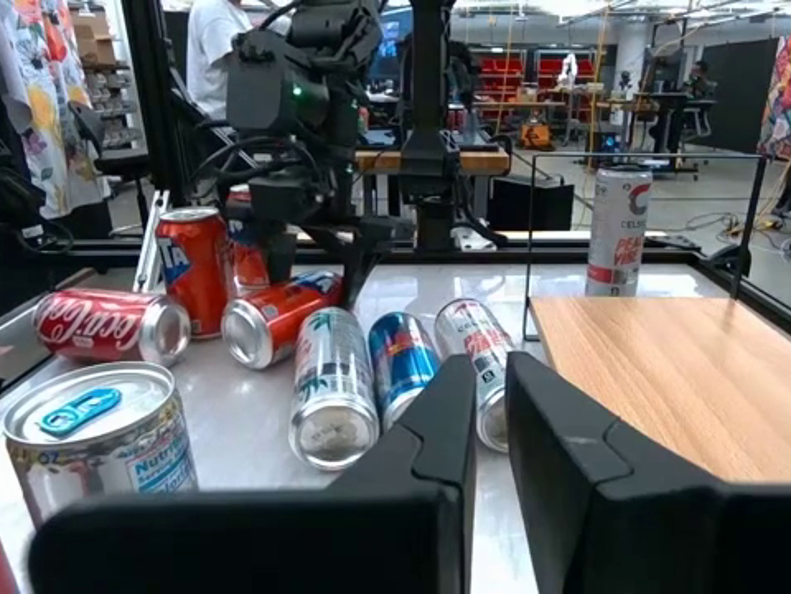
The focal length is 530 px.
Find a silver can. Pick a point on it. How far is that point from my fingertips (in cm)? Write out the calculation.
Where the fingertips would meet: pixel (483, 384), depth ≈ 10.9 cm
Silver can: pixel (335, 429), depth ≈ 33.6 cm
Forward = object depth - fingertip depth = 33.6 - 10.9 = 22.7 cm
Right of the fingertips ≈ -7.1 cm
Down from the fingertips ≈ 6.7 cm
Straight-line distance = sqrt(forward^2 + right^2 + down^2) = sqrt(22.7^2 + (-7.1)^2 + 6.7^2) = 24.7 cm
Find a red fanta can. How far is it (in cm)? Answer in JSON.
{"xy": [248, 258], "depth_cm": 51.7}
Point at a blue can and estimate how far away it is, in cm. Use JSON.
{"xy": [406, 360], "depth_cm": 38.8}
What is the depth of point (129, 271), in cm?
77.2
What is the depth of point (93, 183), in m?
3.300
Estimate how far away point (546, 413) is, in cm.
7.6
